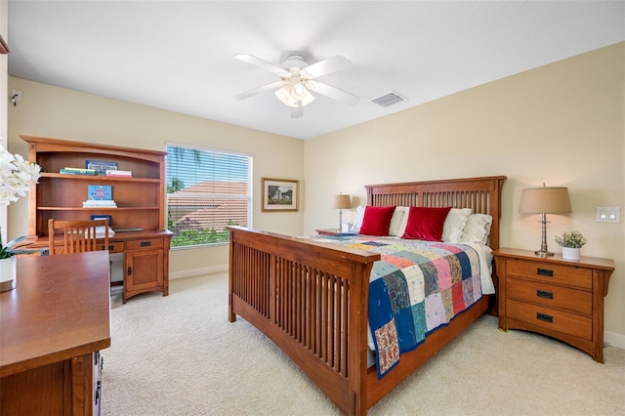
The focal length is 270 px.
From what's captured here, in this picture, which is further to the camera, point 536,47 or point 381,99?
point 381,99

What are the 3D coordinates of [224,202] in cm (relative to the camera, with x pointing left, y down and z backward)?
(154, -9, -463)

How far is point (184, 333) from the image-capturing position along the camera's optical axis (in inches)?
95.3

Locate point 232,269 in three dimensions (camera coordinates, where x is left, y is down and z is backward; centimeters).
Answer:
(81, 62, -270)

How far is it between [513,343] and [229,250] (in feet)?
8.96

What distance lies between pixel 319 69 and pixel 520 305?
2719 millimetres

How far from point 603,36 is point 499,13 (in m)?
1.08

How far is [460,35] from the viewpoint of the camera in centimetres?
217

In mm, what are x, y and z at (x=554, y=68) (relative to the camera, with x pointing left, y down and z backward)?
(-2355, -1356, -2588)

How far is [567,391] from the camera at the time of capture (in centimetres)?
172

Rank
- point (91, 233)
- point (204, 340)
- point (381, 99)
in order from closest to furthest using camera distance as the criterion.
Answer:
1. point (204, 340)
2. point (91, 233)
3. point (381, 99)

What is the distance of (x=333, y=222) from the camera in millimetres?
4973

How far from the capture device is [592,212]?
2391 mm

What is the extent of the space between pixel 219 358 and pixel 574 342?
2839 mm

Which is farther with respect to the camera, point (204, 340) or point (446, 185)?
point (446, 185)

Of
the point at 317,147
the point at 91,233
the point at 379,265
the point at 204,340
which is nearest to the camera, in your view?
the point at 379,265

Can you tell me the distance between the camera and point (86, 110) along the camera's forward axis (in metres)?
3.34

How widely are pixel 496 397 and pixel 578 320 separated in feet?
3.71

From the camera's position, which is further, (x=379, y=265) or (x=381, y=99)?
(x=381, y=99)

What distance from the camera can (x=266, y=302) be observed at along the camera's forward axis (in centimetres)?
220

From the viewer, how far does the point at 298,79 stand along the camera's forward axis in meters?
2.42

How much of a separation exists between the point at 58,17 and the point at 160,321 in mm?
2685

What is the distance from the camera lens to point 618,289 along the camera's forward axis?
229 centimetres
